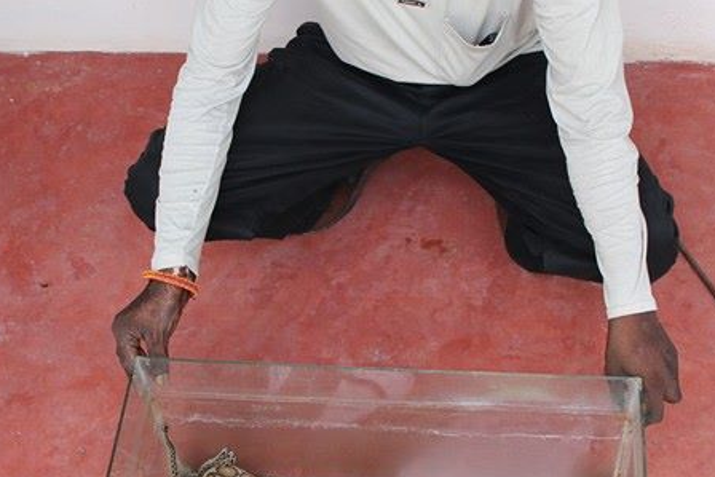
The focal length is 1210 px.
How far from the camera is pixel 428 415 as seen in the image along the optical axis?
208 centimetres

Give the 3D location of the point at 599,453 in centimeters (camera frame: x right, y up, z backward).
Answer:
(41, -37, -207)

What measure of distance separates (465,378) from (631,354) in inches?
10.9

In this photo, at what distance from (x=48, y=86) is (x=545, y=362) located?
1.47 meters

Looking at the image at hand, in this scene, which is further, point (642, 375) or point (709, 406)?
point (709, 406)

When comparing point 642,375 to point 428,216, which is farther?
point 428,216

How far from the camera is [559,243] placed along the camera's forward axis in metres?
2.39

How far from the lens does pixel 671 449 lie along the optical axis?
2220mm

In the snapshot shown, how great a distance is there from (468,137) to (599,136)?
15.6 inches

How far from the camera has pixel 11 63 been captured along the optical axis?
123 inches

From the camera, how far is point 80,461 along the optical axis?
90.8 inches

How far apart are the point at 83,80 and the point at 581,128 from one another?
152cm

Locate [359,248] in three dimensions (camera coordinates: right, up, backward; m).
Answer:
(0.01, -0.02, -2.60)

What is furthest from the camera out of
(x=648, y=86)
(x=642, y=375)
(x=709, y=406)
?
(x=648, y=86)

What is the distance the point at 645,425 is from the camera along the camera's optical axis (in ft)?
6.38

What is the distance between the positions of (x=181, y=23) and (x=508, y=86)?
1.04 m

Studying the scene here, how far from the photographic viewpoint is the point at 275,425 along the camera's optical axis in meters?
2.13

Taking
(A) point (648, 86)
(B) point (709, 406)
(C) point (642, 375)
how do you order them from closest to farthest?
(C) point (642, 375), (B) point (709, 406), (A) point (648, 86)

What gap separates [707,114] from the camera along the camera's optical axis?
111 inches

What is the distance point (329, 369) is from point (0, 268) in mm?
961

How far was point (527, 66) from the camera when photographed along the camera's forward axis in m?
2.37

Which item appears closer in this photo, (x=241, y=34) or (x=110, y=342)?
(x=241, y=34)

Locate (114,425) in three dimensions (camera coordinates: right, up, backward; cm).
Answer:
(-47, -36, -235)
